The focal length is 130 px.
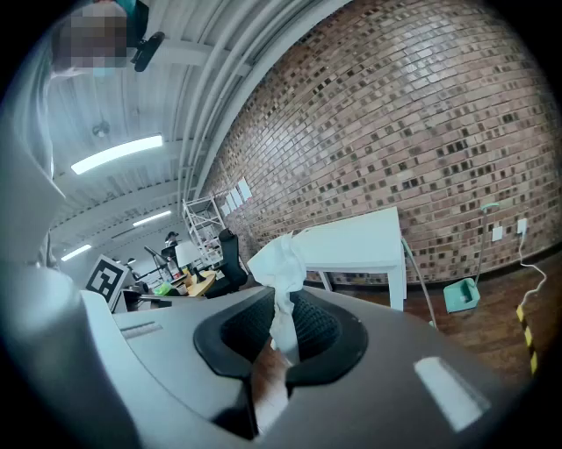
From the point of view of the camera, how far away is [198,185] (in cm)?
331.1

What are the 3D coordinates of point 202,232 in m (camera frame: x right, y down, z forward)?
(-1.810, 0.261, 2.742)

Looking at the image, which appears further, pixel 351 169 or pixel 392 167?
pixel 351 169

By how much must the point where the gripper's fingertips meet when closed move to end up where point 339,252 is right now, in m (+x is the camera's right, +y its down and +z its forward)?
(0.259, 0.082, 0.440)

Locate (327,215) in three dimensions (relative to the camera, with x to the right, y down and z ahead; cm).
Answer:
(38.6, -5.3, 109.9)

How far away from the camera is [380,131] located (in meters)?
0.622

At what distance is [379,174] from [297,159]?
0.678m

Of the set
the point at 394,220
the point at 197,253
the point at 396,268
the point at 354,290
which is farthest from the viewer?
the point at 354,290

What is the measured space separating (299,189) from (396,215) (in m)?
0.816

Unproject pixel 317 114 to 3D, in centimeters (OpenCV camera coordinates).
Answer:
(27.3, -82.7, 84.0)

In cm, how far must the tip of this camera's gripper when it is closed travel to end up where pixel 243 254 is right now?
261.1

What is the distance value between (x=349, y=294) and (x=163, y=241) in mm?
4742

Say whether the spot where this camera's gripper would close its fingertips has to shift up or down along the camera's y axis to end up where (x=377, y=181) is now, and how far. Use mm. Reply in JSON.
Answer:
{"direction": "up", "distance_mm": 322}

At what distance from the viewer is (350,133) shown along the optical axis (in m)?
0.752

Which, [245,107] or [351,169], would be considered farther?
[245,107]

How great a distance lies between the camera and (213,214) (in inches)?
116.60

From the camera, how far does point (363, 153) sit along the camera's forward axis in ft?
2.464

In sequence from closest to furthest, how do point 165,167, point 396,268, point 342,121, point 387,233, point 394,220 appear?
1. point 396,268
2. point 387,233
3. point 394,220
4. point 342,121
5. point 165,167

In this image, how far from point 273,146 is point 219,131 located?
1274mm

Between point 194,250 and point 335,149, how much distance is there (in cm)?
138.8

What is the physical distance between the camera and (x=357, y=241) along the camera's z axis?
55.6 cm

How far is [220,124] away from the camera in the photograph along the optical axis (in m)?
1.704

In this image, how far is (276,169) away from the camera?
4.283ft

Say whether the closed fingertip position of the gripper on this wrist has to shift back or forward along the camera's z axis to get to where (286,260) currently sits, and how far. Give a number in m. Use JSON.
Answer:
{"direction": "back", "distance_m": 0.018}

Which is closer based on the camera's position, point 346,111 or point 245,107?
point 346,111

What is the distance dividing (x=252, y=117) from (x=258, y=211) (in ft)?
3.802

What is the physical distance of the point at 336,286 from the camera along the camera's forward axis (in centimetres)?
127.8
